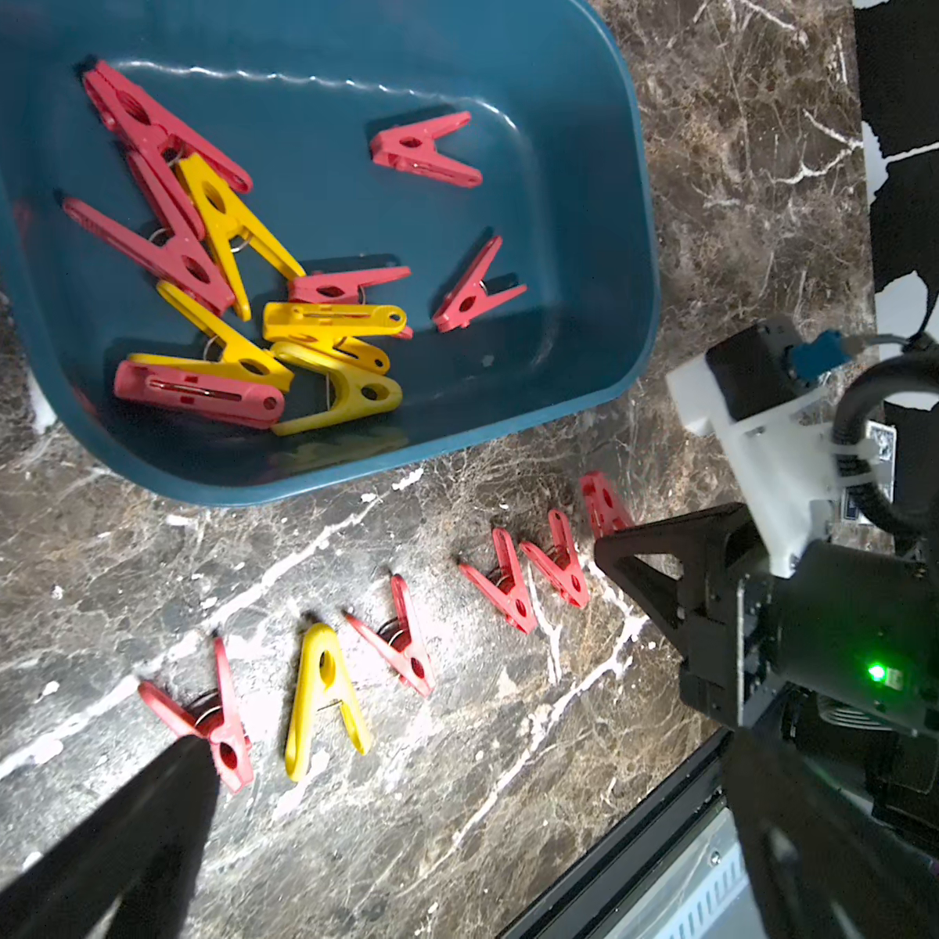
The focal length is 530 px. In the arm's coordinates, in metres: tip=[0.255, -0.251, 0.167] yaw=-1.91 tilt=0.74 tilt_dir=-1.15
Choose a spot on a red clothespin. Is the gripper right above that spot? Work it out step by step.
Red clothespin: pixel (402, 148)
Going straight down, the gripper lands at: (265, 588)
Offset right in the picture ≈ 0.052 m
Offset up in the picture ≈ 0.182 m
Picture right, in the arm's axes = (cos(yaw), sin(yaw)) = (cos(-1.91), sin(-1.91)) = (-0.333, -0.943)
Picture up, in the arm's axes = (-sin(yaw), cos(yaw)) = (0.943, -0.333)
Move = offset right × picture right + offset up × picture up = 0.052 × (-0.333, -0.943) + 0.182 × (0.943, -0.333) = (0.154, -0.110) m
New position = tip + move = (0.255, -0.251) + (0.154, -0.110) = (0.409, -0.361) m
Length of the move = √(0.154² + (-0.110)²) = 0.189 m
Lined up (within 0.02 m)? 0.189 ≥ 0.02, so no
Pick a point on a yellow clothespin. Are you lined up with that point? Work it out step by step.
Yellow clothespin: pixel (324, 686)
Going straight down, the gripper lands at: (265, 588)
Offset right in the picture ≈ 0.021 m
Offset up in the picture ≈ -0.039 m
Picture right, in the arm's axes = (cos(yaw), sin(yaw)) = (cos(-1.91), sin(-1.91)) = (-0.333, -0.943)
Picture up, in the arm's axes = (-sin(yaw), cos(yaw)) = (0.943, -0.333)
Move = offset right × picture right + offset up × picture up = 0.021 × (-0.333, -0.943) + (-0.039) × (0.943, -0.333) = (-0.044, -0.007) m
New position = tip + move = (0.255, -0.251) + (-0.044, -0.007) = (0.211, -0.258) m
Length of the move = √((-0.044)² + (-0.007)²) = 0.045 m
Lined up (within 0.02 m)? 0.045 ≥ 0.02, so no
